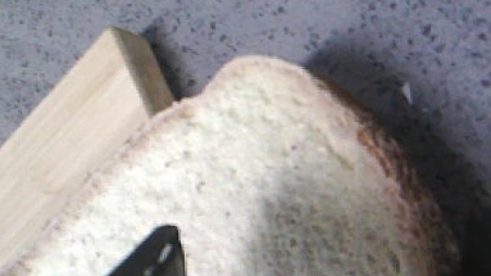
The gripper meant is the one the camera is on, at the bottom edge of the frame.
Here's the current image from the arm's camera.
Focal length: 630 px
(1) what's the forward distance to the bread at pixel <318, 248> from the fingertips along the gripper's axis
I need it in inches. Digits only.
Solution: 0.6
